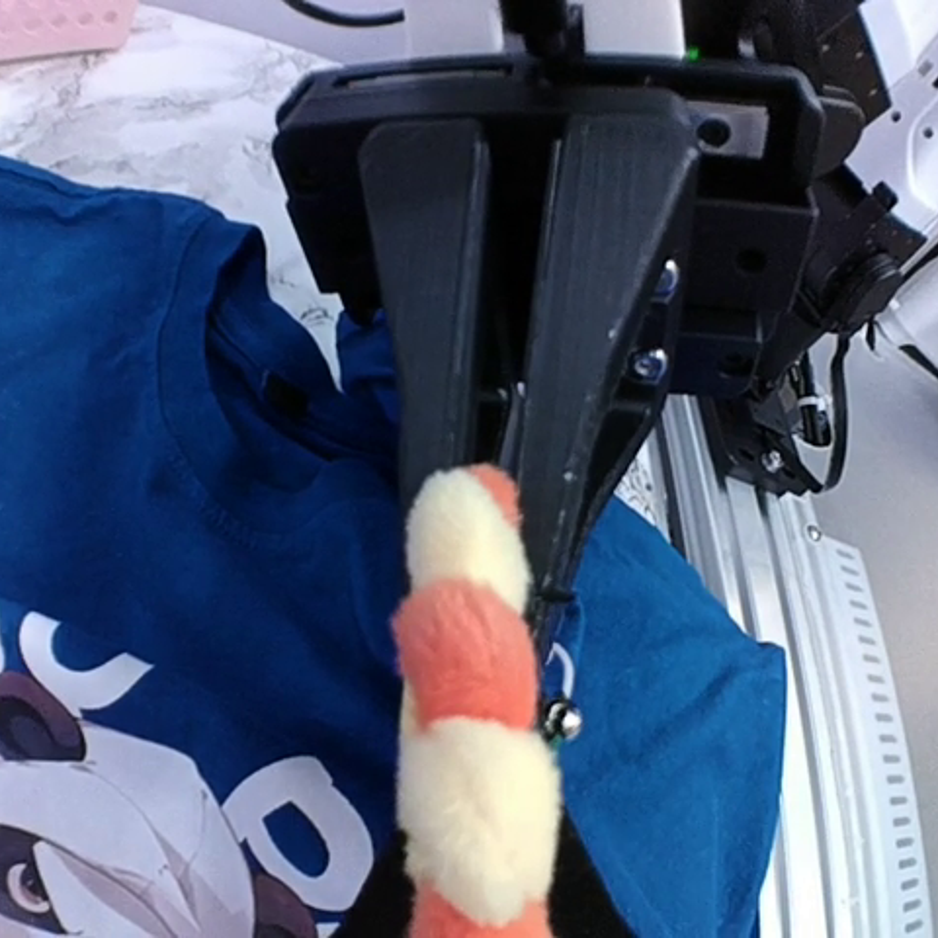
- side shift to align with the pink basket at (45, 28): Left 9.0 in.
- L/R of the royal blue panda T-shirt at (131, 565) w.r.t. gripper: Left.
- jaw tips to the pink basket at (45, 28) forward along the approach axis: 10.0 in.
- the royal blue panda T-shirt at (131, 565) forward distance from tips along the gripper's axis: 2.6 in.
- gripper line to the pink basket at (45, 28), vertical (wrist cam): Up 7.4 in.
